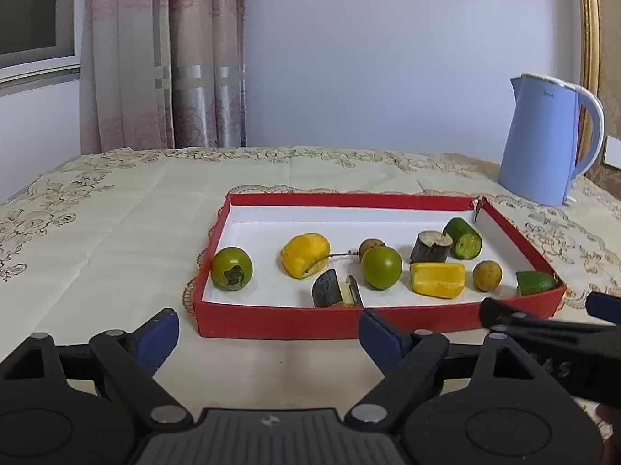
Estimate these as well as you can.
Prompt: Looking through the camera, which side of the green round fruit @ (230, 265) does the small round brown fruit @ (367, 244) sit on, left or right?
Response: Right

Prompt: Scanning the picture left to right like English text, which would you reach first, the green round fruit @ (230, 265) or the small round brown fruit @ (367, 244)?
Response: The green round fruit

